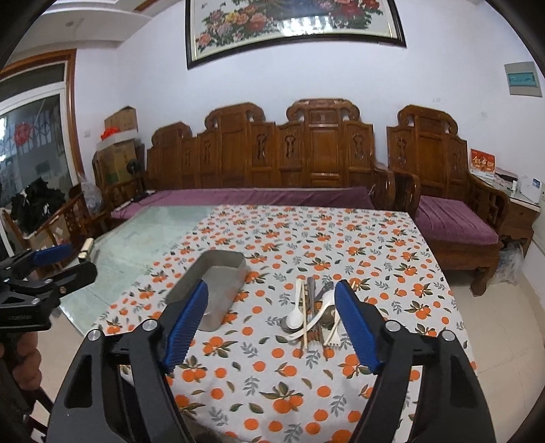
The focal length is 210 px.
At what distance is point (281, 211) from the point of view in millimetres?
850

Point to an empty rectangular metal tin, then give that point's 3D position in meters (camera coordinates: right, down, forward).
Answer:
(218, 279), at (-0.131, 0.124, 0.502)

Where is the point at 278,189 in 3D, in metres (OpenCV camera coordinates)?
(0.053, -0.282, 1.462)

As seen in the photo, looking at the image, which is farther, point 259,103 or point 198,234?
point 259,103

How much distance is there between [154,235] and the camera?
773 millimetres

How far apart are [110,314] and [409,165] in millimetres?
1718

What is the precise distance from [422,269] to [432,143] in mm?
1196

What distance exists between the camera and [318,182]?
1410 millimetres

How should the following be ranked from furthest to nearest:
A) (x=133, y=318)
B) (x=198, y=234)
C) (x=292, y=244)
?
(x=198, y=234) → (x=292, y=244) → (x=133, y=318)

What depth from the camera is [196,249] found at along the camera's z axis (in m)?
0.646

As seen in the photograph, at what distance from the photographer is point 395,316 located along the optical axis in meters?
0.345

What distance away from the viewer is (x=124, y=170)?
1.679 m

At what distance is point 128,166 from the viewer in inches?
62.92

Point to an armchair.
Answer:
(453, 222)

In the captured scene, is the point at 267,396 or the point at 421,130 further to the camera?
the point at 421,130

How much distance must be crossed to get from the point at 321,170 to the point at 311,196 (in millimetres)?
259

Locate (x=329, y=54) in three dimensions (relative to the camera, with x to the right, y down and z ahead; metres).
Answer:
(0.419, -1.255, 1.063)

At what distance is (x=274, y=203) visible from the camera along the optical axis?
122.9 centimetres

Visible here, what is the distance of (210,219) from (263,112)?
103.1 cm
